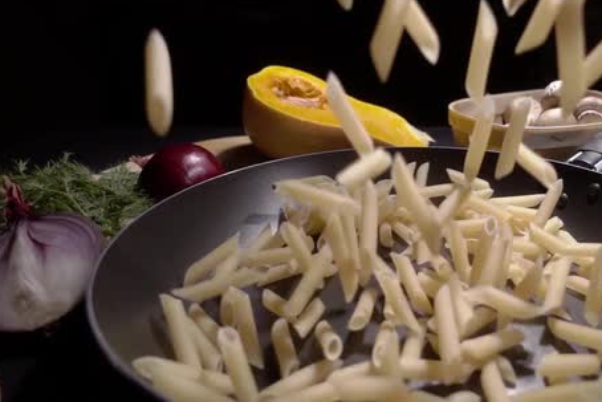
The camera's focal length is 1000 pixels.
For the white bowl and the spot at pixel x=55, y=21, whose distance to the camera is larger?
the spot at pixel x=55, y=21
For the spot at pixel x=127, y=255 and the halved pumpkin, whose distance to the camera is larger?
the halved pumpkin
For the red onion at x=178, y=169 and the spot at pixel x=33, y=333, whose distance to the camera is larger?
the red onion at x=178, y=169
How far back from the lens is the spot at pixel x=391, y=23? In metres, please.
approx. 0.616 m
